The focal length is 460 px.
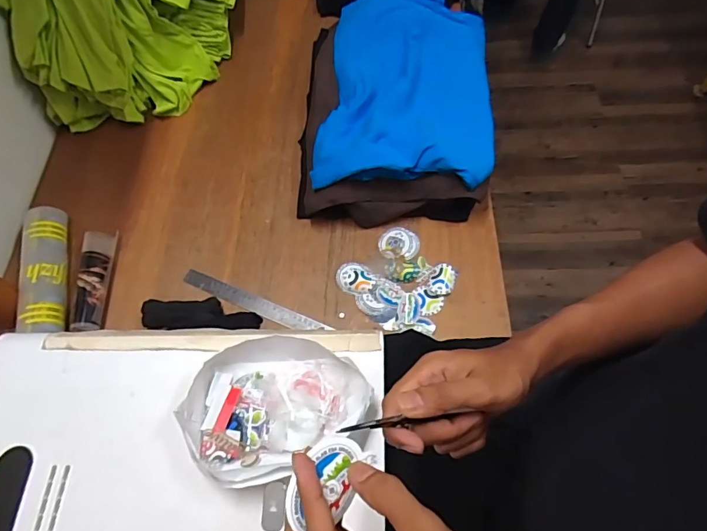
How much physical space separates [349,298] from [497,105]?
1.627 meters

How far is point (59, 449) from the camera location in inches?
21.42

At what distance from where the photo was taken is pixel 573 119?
201.3cm

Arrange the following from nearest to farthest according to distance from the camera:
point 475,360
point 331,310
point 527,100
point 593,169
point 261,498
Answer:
point 475,360 < point 261,498 < point 331,310 < point 593,169 < point 527,100

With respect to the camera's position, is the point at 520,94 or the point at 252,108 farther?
the point at 520,94

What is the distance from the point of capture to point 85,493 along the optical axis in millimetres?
521

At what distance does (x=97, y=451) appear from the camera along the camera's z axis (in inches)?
21.23

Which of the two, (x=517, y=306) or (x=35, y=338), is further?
(x=517, y=306)

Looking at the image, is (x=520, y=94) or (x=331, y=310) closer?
(x=331, y=310)

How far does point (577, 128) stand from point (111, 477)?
2.103 meters

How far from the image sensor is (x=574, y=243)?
1693 mm

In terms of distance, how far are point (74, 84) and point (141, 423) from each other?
0.699 m

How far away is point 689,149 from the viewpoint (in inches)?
72.19

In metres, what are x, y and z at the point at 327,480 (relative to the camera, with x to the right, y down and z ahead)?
(-0.015, 0.130, 0.279)

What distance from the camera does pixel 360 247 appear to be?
2.732 ft

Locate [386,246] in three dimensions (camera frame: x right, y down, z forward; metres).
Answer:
(0.061, -0.034, 0.823)

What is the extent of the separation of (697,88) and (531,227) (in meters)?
1.095

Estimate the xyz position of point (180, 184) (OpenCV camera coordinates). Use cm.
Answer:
(-34.0, -16.1, 93.4)

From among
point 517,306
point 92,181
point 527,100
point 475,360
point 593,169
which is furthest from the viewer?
point 527,100

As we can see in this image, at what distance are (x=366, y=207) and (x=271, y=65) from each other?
48.0 centimetres

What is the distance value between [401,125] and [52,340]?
628mm

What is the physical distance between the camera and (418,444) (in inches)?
12.50

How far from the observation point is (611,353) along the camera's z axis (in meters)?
0.383
